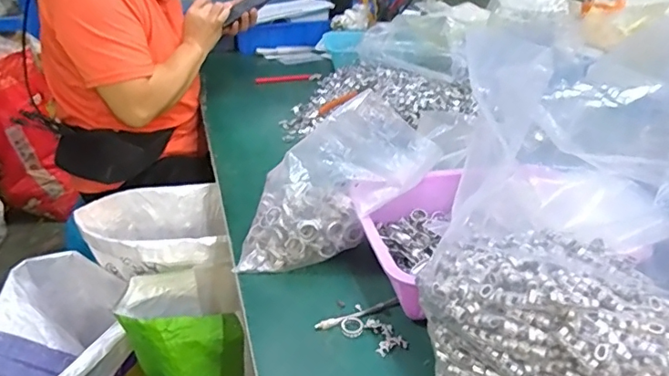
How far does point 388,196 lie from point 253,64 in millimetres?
963

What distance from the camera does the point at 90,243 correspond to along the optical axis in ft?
2.743

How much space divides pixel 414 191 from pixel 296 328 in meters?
0.239

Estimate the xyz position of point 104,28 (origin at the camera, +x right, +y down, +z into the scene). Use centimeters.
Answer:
(-39.9, -27.6, 87.8)

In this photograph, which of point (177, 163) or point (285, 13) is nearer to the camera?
point (177, 163)

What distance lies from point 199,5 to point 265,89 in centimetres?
25.6

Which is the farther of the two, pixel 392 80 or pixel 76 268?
pixel 392 80

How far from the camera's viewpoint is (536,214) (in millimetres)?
535

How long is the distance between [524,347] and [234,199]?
1.710ft

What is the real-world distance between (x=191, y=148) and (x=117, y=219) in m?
0.282

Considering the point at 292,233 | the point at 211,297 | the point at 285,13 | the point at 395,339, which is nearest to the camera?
the point at 395,339

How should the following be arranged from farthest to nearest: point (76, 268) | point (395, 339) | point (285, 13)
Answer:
point (285, 13)
point (76, 268)
point (395, 339)

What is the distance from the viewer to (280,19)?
56.74 inches

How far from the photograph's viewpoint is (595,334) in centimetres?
32.7

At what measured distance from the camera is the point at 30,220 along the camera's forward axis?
6.309ft

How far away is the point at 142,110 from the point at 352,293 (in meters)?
0.549

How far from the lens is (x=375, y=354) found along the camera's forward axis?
509mm

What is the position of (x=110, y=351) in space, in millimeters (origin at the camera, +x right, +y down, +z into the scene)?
(-340, 248, 770)

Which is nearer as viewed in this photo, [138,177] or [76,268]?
[76,268]

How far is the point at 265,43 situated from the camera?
1.461 metres

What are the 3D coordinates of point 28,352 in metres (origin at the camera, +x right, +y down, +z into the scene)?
(-0.472, 0.254, 0.782)

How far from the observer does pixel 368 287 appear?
1.983 ft

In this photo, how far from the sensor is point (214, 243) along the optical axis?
2.582 ft
